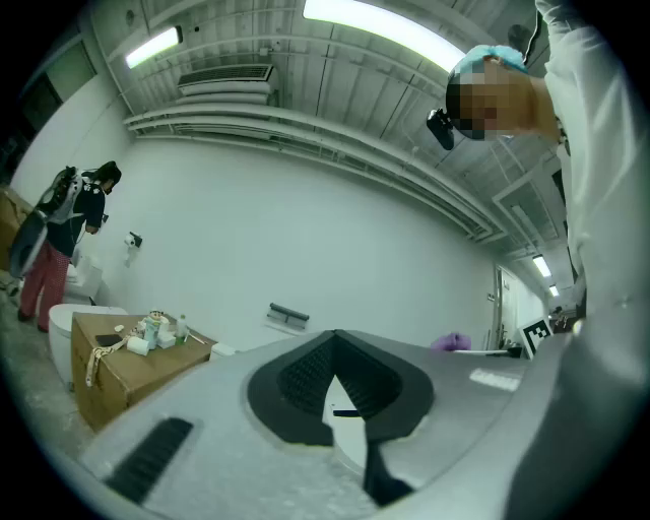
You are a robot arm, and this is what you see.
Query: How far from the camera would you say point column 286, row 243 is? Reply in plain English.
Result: Depth: 1.26 m.
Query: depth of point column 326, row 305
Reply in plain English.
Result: Close to 1.18 m.
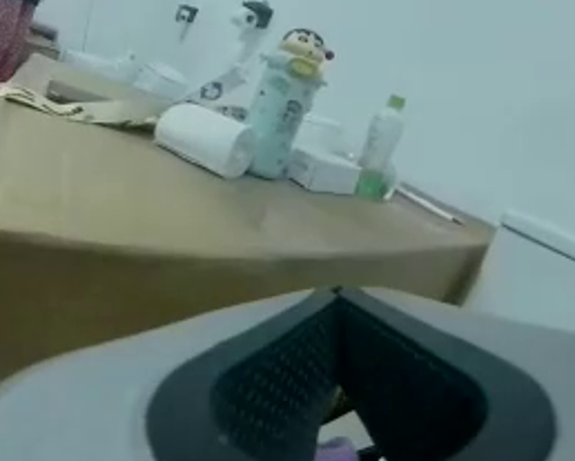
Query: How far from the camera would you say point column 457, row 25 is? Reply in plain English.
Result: Depth: 0.70 m.
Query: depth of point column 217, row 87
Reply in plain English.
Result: Close to 0.43 m.
